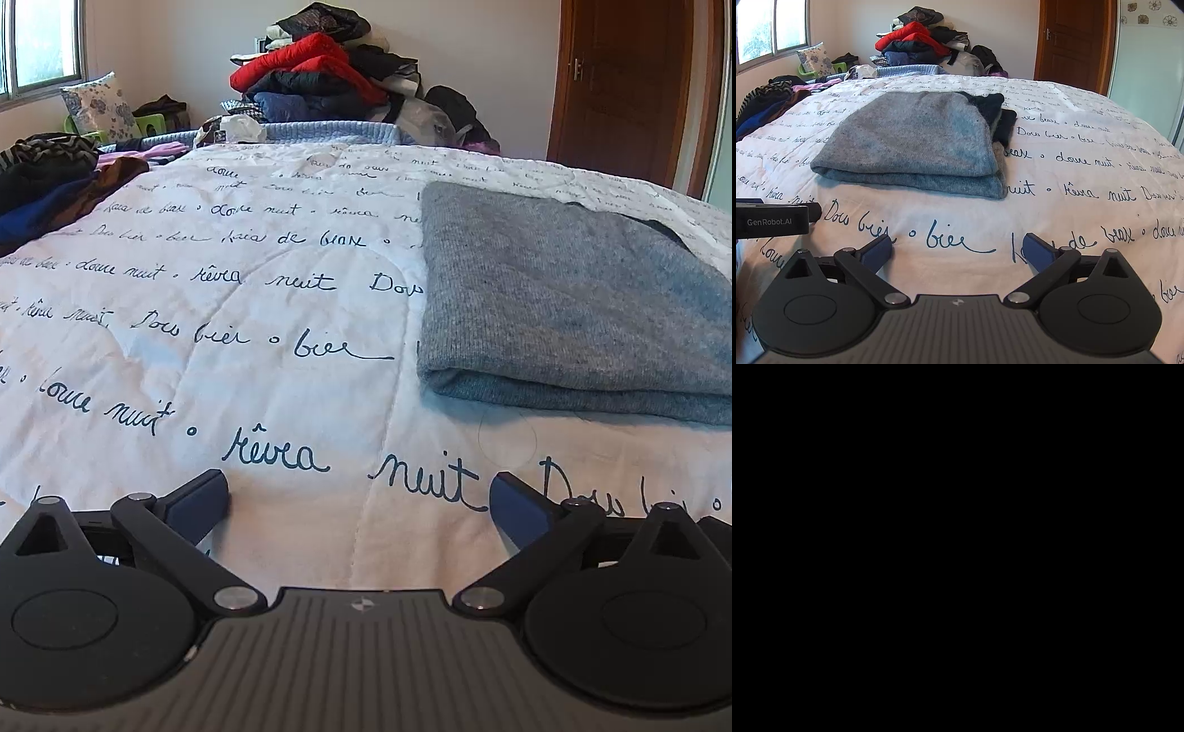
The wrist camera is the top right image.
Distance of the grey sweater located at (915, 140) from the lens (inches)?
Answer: 8.4 in.
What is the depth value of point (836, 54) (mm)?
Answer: 2102 mm.
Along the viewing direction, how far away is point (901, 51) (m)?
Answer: 1.536 m.
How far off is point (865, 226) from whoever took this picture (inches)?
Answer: 6.1 in.
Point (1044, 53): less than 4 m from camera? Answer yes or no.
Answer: Yes.
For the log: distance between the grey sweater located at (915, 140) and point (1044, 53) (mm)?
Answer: 2478 mm.
